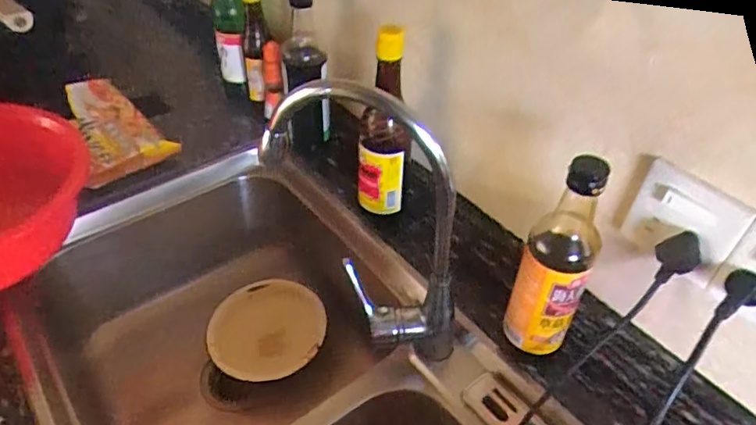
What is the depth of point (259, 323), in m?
0.811
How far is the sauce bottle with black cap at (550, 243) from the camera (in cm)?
51.4
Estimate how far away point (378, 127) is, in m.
0.633
